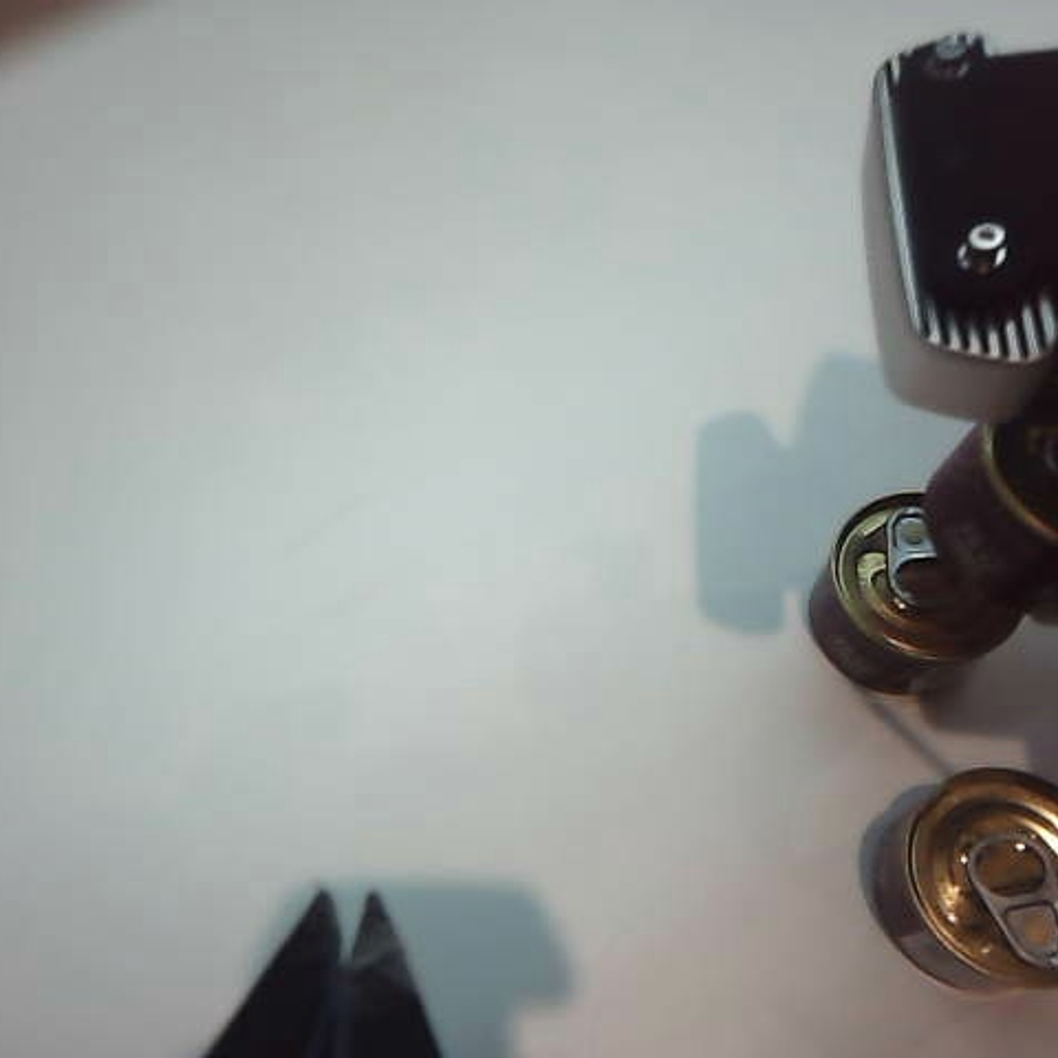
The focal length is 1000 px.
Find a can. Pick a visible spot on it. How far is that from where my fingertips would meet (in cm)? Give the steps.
Where the fingertips would meet: at (346, 932), depth: about 9.5 cm
Can: at (1001, 876), depth: about 25.7 cm
Ahead = object depth - fingertip depth = 25.7 - 9.5 = 16.2 cm
Right of the fingertips: about 15.2 cm
Down from the fingertips: about 5.0 cm
Distance = sqrt(ahead^2 + right^2 + down^2) = sqrt(16.2^2 + 15.2^2 + 5.0^2) = 22.8 cm
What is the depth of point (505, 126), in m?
0.446
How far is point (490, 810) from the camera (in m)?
0.314
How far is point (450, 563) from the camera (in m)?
0.354
